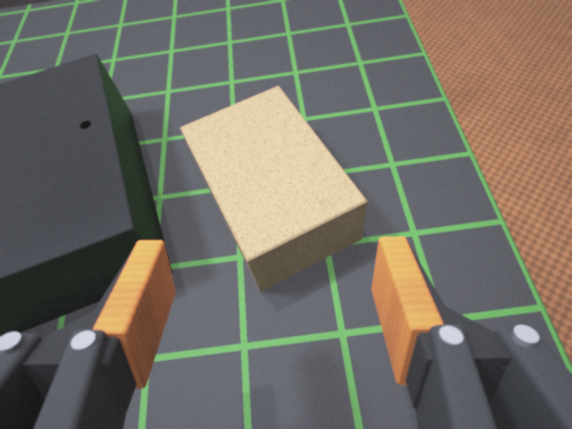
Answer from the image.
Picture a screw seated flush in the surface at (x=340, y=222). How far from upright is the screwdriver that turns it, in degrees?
around 90 deg
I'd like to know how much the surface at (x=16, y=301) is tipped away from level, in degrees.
around 90 deg
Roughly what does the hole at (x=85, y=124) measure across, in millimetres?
around 6 mm
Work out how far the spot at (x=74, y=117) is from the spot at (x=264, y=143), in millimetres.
around 100 mm
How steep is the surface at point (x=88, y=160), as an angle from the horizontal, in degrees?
around 0 deg
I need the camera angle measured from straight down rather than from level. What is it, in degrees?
around 32 deg
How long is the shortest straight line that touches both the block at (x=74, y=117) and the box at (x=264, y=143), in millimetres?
around 31 mm
